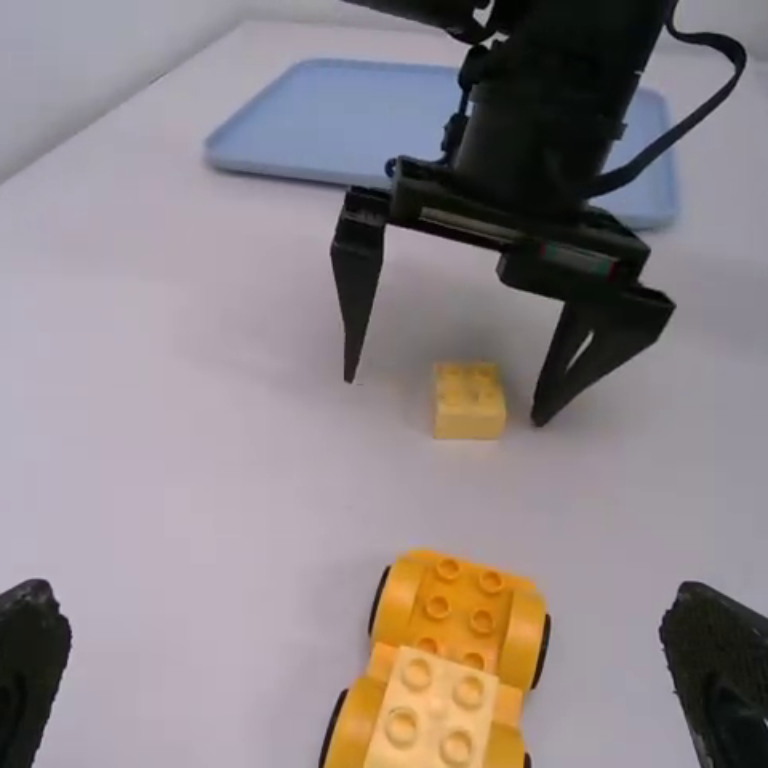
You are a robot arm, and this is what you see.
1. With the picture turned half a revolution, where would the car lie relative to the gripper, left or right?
left
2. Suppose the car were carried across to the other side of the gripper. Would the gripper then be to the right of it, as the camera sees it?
yes
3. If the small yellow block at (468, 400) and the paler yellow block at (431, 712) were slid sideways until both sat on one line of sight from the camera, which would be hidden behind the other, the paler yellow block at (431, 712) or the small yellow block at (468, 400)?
the small yellow block
